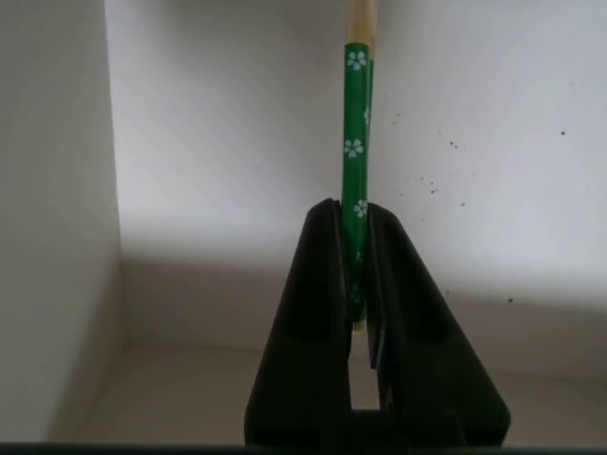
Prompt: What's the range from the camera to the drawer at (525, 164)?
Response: 0.194 m or so.

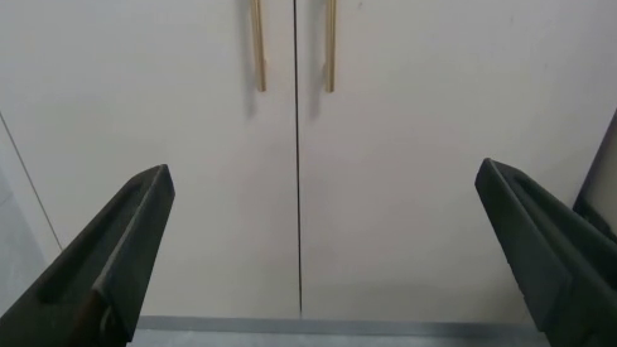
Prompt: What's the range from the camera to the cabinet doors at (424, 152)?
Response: 0.532 m or so.

